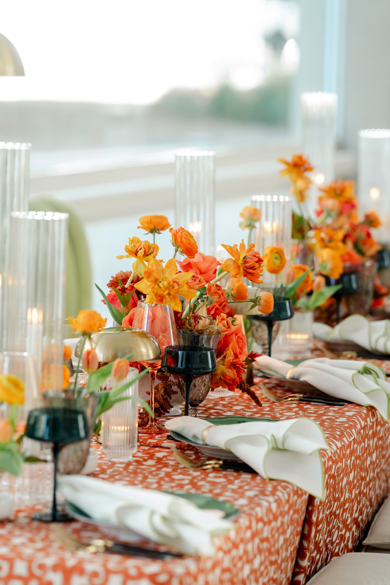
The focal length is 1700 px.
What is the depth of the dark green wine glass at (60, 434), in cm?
279.7
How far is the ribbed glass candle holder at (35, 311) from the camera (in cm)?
288.4
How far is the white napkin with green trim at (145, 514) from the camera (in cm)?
272.1
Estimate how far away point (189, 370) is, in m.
3.17
